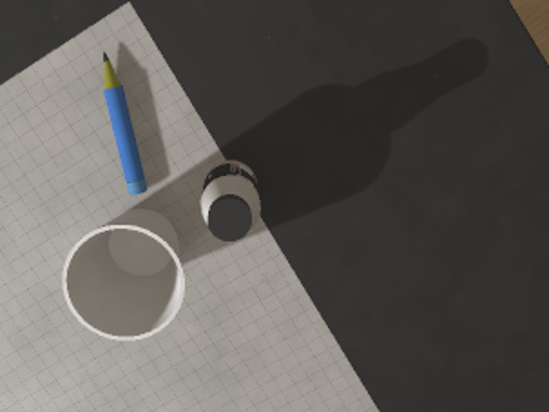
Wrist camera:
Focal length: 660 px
which is deeper the bottle at (231, 200) or the marker at (124, 129) -> the marker
which is deeper the spot at pixel (397, 343) or the spot at pixel (13, 29) -> the spot at pixel (397, 343)
From the camera, how far is the cup at (125, 276)? -> 54.8 cm
What's the camera depth reading for the spot at pixel (171, 113)? -> 53.0 cm
How far off is the spot at pixel (158, 225) from whoever took this picture? -> 49.2 cm
Measure how far the marker at (124, 129) and the cup at (125, 276) are from each other. -> 12.5 cm
